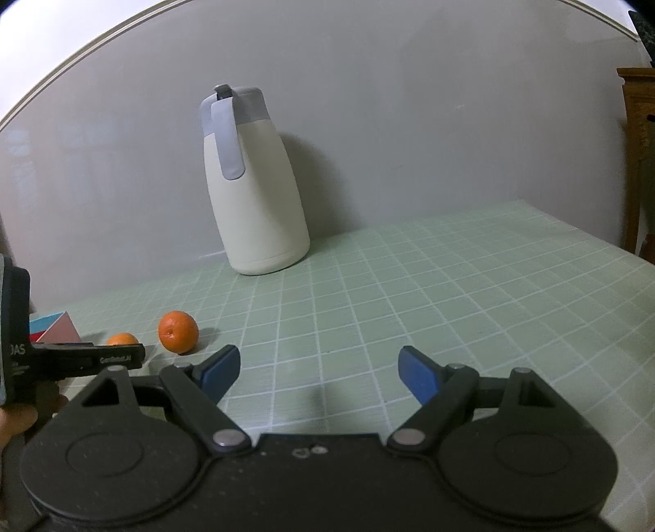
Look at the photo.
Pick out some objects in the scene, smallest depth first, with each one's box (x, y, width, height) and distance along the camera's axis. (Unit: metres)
orange fruit: [158, 311, 41, 43]; 0.265 m
orange fruit: [106, 332, 34, 13]; 0.267 m
white thermos jug: [200, 85, 109, 190]; 0.386 m

